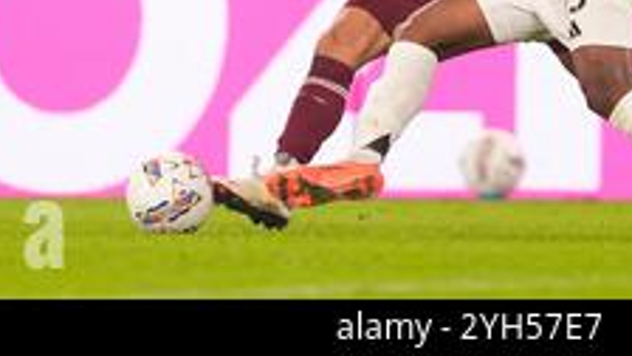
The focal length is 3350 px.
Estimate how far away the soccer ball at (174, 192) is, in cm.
1001.6
